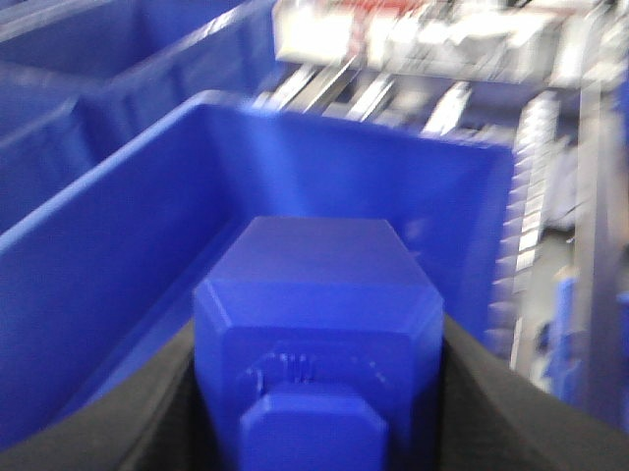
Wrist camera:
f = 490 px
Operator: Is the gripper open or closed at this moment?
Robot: The gripper appears to be closed around a blue object.
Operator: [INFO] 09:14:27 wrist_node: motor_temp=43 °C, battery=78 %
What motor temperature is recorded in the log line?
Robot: The recorded motor temperature is 43 °C.
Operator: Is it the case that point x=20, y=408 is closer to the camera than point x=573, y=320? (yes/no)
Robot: yes
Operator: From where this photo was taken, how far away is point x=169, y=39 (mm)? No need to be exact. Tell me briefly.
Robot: Depth: 1056 mm.
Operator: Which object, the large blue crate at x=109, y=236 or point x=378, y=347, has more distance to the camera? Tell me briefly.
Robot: The large blue crate at x=109, y=236, I'd say.
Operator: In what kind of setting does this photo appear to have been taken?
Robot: It appears to be an industrial or workshop area with metal framework.
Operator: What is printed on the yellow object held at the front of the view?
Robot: That object is blue, not yellow.
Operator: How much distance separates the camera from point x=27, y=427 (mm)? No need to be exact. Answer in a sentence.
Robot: The depth is 414 mm.
